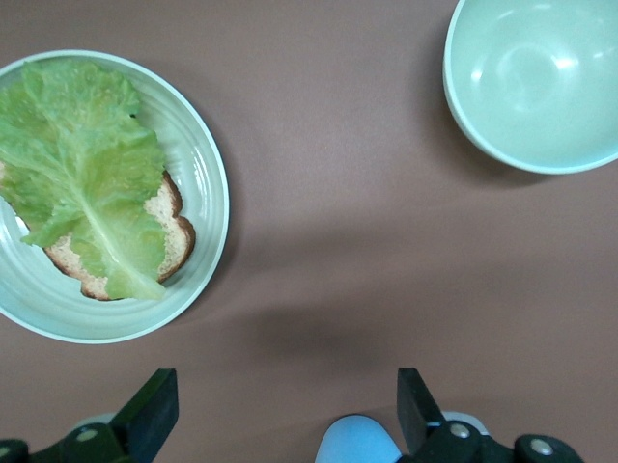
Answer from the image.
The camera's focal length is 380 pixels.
Question: What's the distance between the gripper's fingertips and the green bowl near 531,69?
[A] 25.1 cm
[B] 8.2 cm
[C] 4.7 cm
[D] 14.3 cm
Answer: A

